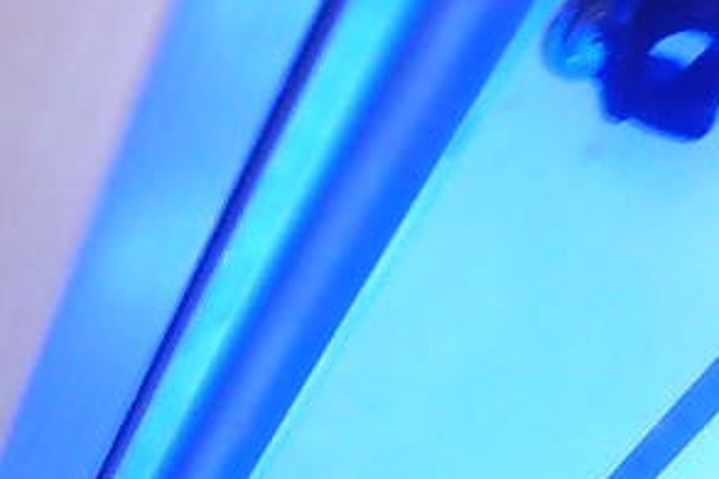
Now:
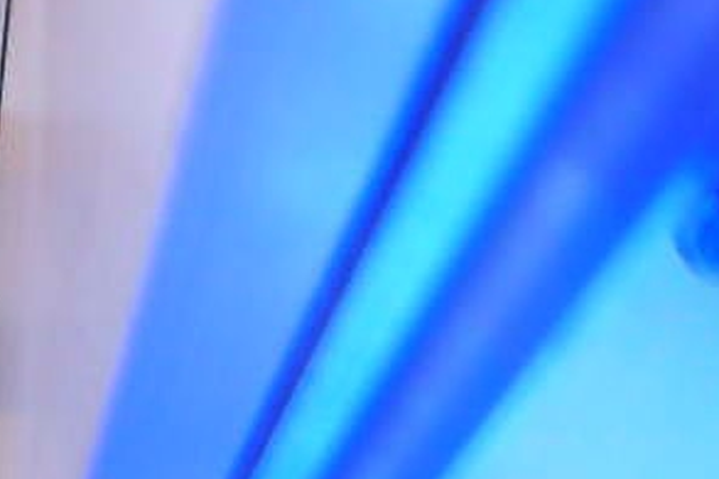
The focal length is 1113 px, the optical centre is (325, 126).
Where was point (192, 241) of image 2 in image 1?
[205, 25]
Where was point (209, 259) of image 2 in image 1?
[214, 44]
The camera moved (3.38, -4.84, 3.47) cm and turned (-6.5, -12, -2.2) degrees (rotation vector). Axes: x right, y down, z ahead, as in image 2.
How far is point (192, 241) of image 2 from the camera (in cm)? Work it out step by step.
Match in image 1: (205, 25)
Lens distortion: small
Without the rotation = (205, 25) rotated by (6.5, 12, 2.2) degrees = (446, -105)
Shift in y = -105 - 241 = -346 px
Pixels from centre = -105 - 126 = -231 px
Depth = (focal length × move down - pixels from centre × move ahead) / shift = (1113 × (-4.84) - (-231) × 3.47) / (-346) = (-5386.92 - (-801.57)) / (-346) = -4585.35 / (-346) = 13.3 cm
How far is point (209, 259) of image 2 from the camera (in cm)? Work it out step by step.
Match in image 1: (214, 44)
Lens distortion: small
Without the rotation = (214, 44) rotated by (6.5, 12, 2.2) degrees = (454, -85)
Shift in y = -85 - 259 = -344 px
Pixels from centre = -85 - 126 = -211 px
Depth = (focal length × move down - pixels from centre × move ahead) / shift = (1113 × (-4.84) - (-211) × 3.47) / (-344) = (-5386.92 - (-732.17)) / (-344) = -4654.75 / (-344) = 13.5 cm
